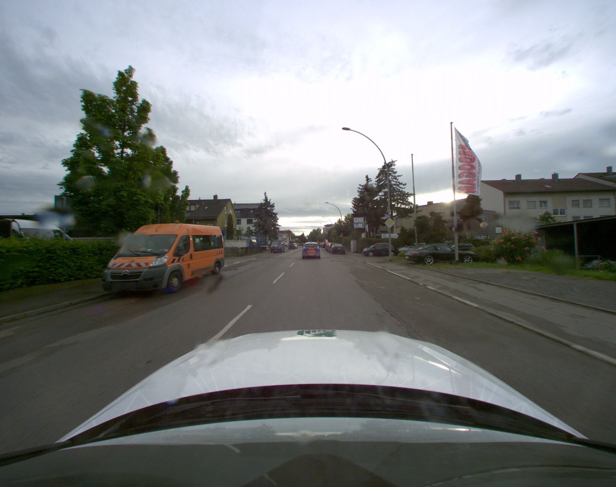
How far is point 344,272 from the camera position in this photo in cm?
1182

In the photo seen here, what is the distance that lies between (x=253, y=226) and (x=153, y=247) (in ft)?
140

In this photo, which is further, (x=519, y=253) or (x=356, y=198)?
(x=356, y=198)

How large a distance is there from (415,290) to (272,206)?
47.0 meters

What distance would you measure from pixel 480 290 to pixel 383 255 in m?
20.8

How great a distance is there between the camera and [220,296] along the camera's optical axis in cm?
709

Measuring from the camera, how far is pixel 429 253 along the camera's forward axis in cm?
1405

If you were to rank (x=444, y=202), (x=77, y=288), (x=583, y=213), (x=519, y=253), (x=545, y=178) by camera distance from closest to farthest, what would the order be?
1. (x=77, y=288)
2. (x=519, y=253)
3. (x=444, y=202)
4. (x=583, y=213)
5. (x=545, y=178)

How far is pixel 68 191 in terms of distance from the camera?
11.2m

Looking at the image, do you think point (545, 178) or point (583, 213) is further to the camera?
point (545, 178)

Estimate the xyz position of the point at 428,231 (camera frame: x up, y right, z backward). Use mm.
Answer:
(874, 9042, -17407)

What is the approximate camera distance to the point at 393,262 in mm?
16108

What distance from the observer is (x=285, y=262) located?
61.5 feet

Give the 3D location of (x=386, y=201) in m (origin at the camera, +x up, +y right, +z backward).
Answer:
(5.44, 10.30, -30.63)

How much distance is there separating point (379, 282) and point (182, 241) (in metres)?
7.81

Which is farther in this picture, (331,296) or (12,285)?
(12,285)

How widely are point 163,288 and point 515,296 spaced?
33.3 feet

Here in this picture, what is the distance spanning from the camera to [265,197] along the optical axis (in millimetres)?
52516

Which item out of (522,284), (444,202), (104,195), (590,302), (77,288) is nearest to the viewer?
(590,302)

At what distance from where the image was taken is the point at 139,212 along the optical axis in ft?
45.2

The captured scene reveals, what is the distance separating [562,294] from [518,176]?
48.5 m

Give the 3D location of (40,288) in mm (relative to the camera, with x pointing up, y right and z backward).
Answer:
(-1501, -9115, -8290)

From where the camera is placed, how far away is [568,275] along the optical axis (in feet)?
29.9
